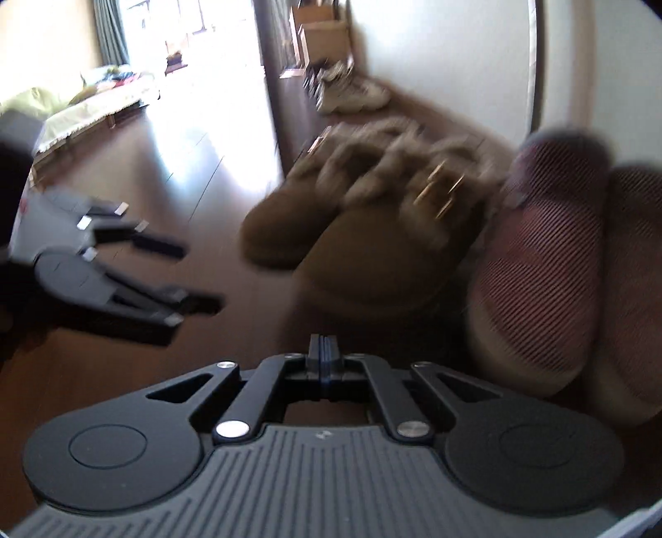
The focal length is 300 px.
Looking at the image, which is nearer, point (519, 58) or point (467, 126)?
point (519, 58)

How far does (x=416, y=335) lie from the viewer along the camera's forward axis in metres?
0.22

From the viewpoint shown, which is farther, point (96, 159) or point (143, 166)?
point (96, 159)

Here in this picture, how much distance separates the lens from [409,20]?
0.75 meters

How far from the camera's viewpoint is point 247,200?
415mm

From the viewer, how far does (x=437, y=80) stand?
699mm

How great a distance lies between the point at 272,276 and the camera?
0.29 m

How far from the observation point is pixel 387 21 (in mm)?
924

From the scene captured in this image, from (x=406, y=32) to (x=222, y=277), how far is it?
39.59 inches

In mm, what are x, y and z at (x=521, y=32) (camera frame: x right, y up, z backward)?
(321, 378, -318)

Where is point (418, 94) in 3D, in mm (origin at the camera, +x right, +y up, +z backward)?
(294, 528, -822)

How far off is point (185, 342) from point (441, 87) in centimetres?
81.8

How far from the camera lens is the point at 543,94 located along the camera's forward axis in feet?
1.04

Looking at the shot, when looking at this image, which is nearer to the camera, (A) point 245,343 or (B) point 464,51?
(A) point 245,343

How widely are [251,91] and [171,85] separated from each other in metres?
2.88

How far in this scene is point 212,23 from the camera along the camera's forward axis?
298.8 centimetres

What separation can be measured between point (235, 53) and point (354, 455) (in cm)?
447.3

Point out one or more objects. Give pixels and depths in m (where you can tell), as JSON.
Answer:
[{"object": "bed", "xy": [83, 111], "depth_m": 1.830}, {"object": "boots", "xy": [355, 231]}]
